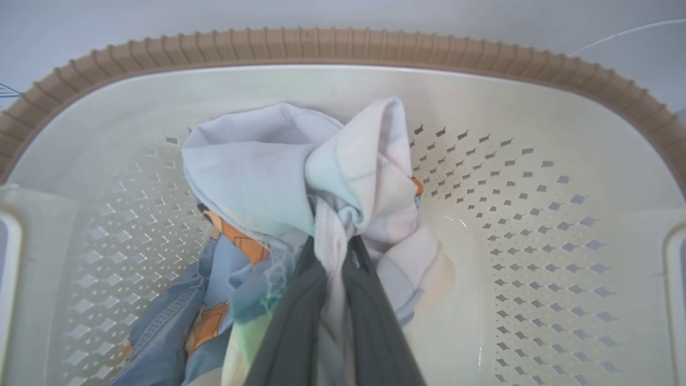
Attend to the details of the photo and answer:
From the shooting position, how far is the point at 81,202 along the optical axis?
4.62 inches

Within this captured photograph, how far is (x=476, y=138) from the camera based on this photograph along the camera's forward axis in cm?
13.5

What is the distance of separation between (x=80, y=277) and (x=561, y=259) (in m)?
0.25

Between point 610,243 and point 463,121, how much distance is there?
9.1 cm

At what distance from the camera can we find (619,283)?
0.12m

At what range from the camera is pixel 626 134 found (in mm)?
98

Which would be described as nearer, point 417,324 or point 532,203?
point 532,203

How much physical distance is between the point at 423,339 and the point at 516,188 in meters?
0.13

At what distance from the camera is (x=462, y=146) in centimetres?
14.3

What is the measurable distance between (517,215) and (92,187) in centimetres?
23.4

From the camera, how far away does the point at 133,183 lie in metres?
0.14

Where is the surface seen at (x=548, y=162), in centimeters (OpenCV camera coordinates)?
(10.2, -1.2, 12.9)

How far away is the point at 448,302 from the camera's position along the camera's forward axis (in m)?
0.21

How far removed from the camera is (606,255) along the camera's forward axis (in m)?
0.12

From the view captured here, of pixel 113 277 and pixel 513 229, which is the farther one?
pixel 513 229

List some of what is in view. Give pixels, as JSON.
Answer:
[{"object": "clothes", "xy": [268, 171]}]

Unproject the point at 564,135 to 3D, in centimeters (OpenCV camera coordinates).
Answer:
(10.0, -2.3, 11.6)

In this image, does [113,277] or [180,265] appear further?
[180,265]
